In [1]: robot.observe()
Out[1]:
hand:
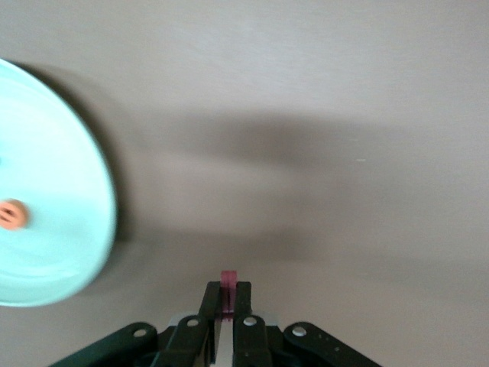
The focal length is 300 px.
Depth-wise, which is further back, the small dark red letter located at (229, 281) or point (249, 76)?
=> Point (249, 76).
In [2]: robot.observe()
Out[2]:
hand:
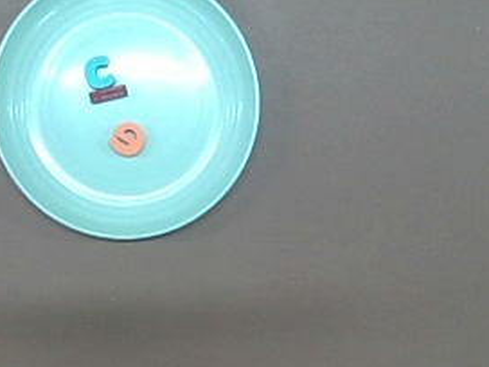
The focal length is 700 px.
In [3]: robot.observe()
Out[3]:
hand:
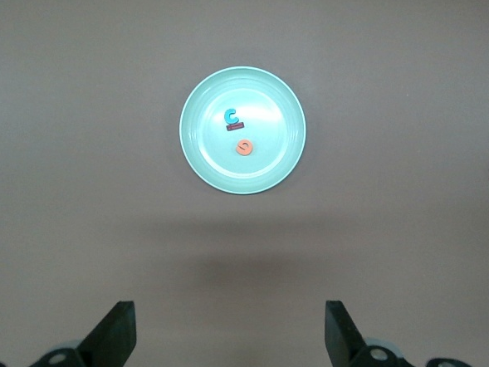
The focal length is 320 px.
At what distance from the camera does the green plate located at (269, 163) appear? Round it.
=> 21 inches.
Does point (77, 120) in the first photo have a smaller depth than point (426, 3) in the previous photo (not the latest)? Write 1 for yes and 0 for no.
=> 1
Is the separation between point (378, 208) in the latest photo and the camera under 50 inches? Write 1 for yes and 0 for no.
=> 1
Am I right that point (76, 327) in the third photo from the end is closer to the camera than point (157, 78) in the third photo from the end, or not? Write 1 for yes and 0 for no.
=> 0
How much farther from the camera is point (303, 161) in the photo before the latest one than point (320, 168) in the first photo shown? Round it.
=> 13 inches.
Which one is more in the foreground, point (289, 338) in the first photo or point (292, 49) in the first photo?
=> Point (289, 338) in the first photo.
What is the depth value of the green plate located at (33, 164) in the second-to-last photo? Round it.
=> 20 inches.
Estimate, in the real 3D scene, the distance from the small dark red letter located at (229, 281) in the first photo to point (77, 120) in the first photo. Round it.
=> 6 inches.
